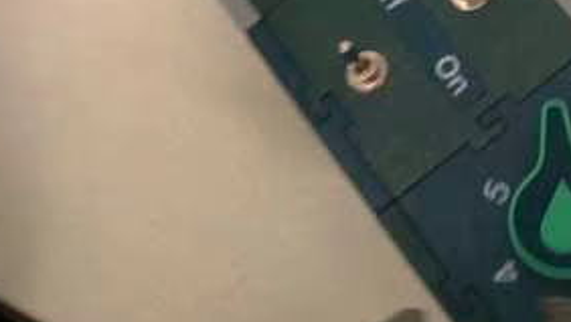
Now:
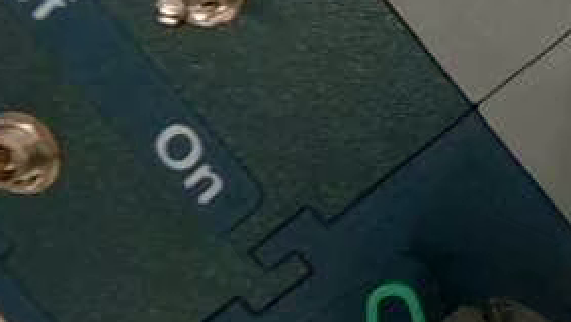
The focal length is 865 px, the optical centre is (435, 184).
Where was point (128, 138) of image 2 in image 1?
[423, 63]
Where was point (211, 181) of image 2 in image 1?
[461, 83]
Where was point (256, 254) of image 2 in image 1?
[480, 119]
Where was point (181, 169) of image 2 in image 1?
[446, 77]
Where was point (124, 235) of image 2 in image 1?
[412, 113]
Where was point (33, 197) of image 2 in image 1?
[369, 93]
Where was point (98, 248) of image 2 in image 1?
[397, 119]
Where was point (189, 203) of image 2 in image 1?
[448, 94]
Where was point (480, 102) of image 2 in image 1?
out of view
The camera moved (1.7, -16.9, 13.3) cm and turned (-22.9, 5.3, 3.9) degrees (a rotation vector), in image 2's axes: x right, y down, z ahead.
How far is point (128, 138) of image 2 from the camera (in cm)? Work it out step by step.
In image 1: (423, 63)
Lens distortion: small
Corrected for the turn = (423, 63) rotated by (22.9, -5.3, -3.9) degrees = (311, -331)
Parallax in y = -331 - 138 = -469 px
Pixels from centre = -331 - 184 = -515 px
Depth = (focal length * move down - pixels from centre * move ahead) / parallax = (865 * (-16.9) - (-515) * 13.3) / (-469) = (-14618.5 - (-6849.5)) / (-469) = -7769 / (-469) = 16.6 cm
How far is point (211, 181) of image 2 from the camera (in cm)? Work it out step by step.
In image 1: (461, 83)
Lens distortion: small
Corrected for the turn = (461, 83) rotated by (22.9, -5.3, -3.9) degrees = (357, -306)
Parallax in y = -306 - 181 = -487 px
Pixels from centre = -306 - 184 = -490 px
Depth = (focal length * move down - pixels from centre * move ahead) / parallax = (865 * (-16.9) - (-490) * 13.3) / (-487) = (-14618.5 - (-6517)) / (-487) = -8101.5 / (-487) = 16.6 cm
